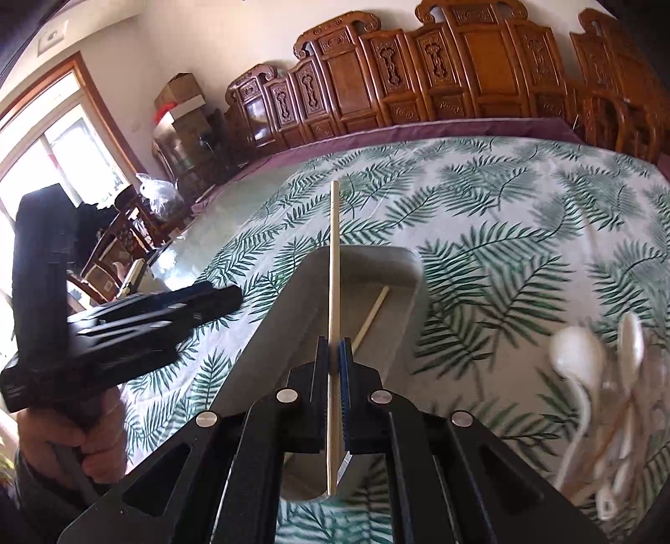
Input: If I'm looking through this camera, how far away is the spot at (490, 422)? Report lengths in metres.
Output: 0.137 metres
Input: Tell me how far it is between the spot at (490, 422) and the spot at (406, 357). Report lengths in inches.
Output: 3.2 inches
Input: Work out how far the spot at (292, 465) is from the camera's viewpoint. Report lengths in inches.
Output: 6.6 inches
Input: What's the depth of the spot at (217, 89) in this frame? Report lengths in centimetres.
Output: 138.2 centimetres
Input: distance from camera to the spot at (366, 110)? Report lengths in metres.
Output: 1.063 metres
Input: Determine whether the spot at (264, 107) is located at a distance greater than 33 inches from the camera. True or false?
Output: true
